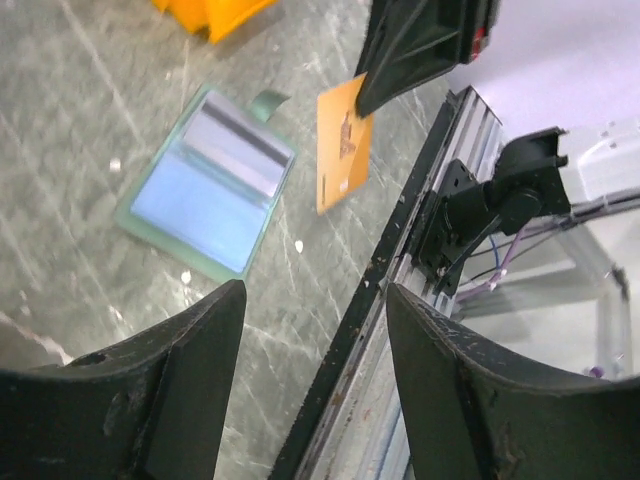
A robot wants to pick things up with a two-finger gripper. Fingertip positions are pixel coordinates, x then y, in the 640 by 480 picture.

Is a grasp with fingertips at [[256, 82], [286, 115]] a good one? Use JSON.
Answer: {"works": true}

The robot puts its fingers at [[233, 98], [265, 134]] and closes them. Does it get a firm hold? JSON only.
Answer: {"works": false, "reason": "misses"}

